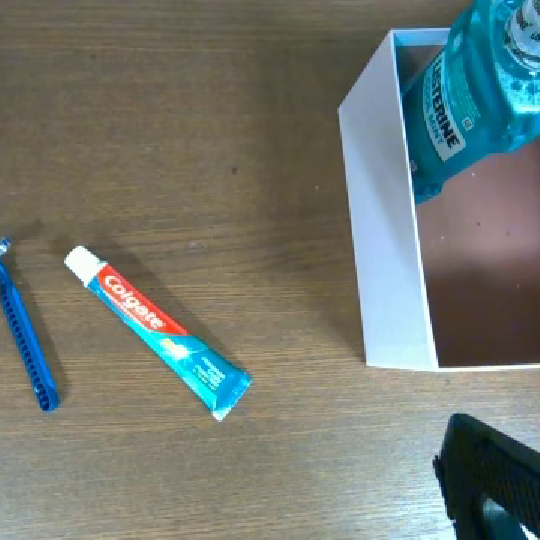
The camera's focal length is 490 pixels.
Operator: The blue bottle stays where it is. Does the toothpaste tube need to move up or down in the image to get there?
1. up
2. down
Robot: 1. up
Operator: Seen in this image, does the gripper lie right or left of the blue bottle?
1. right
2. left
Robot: 2. left
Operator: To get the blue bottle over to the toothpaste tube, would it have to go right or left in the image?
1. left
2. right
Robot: 1. left
